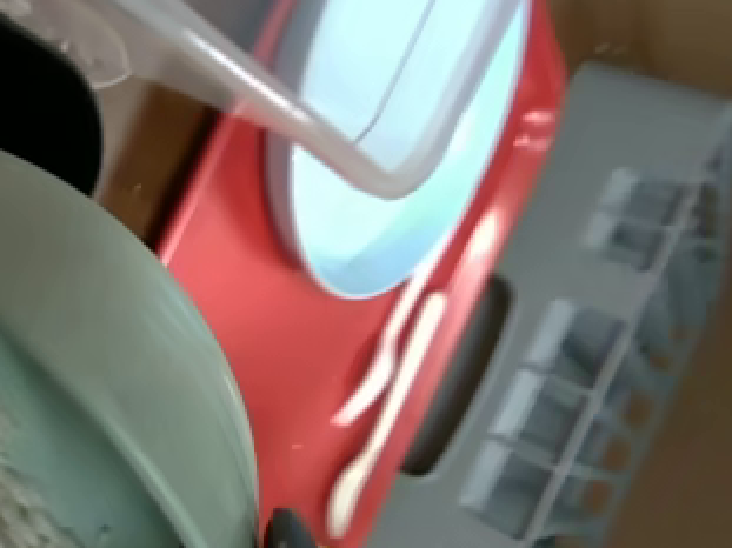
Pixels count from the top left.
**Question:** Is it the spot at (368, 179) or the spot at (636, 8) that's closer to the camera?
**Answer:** spot at (368, 179)

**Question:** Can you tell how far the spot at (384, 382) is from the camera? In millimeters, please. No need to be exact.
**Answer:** 455

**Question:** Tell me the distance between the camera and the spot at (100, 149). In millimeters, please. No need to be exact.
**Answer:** 162

